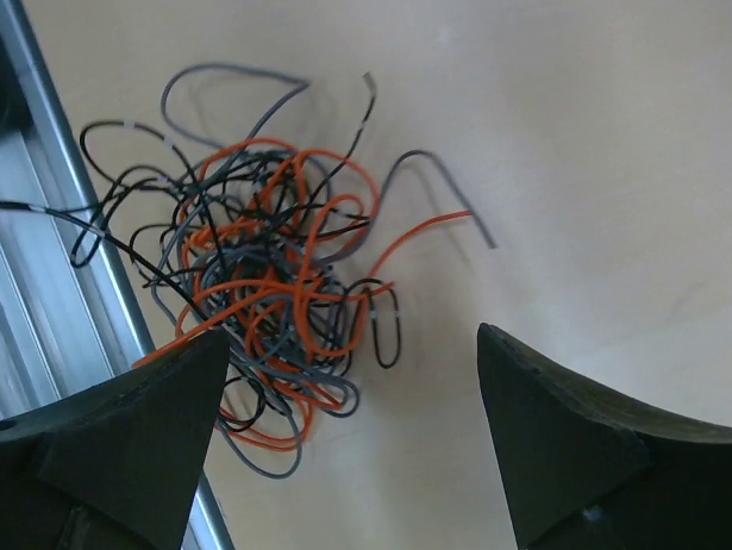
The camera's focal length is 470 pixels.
In camera coordinates, point (502, 26) has a depth of 18.8cm.
The estimated distance from point (32, 450) to point (336, 443) is 15.4cm.
The camera is separated from point (336, 443) by 20.6cm.
The distance from the camera to point (223, 120) is 20.4cm.
Point (97, 118) appears at a camera distance of 21.0cm.
